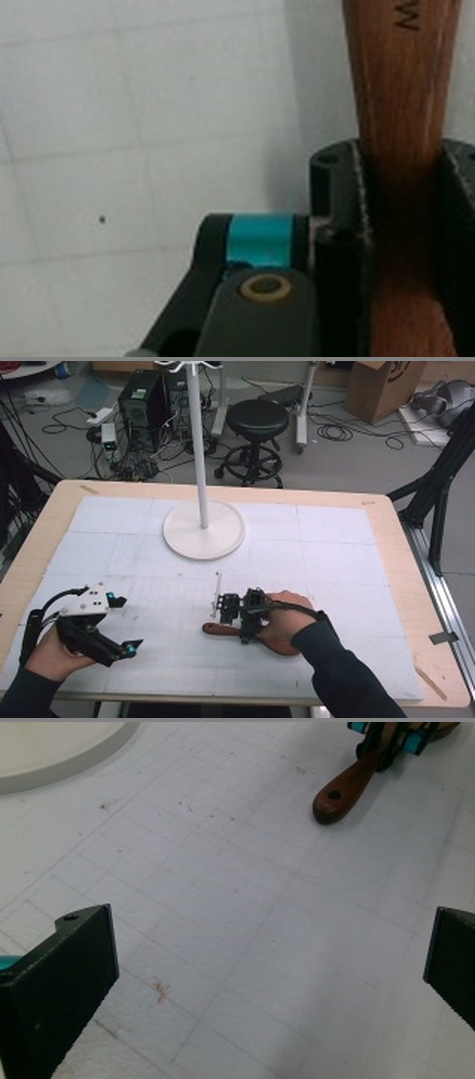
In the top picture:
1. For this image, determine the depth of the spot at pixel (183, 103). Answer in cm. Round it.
11 centimetres
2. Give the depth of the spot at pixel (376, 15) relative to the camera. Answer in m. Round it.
0.08 metres
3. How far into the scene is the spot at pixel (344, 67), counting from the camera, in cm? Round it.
10 centimetres
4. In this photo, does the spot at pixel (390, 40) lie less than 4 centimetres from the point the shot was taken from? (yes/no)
No
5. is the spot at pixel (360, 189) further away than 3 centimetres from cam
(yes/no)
Yes
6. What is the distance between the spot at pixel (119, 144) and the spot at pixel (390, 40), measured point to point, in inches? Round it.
2 inches
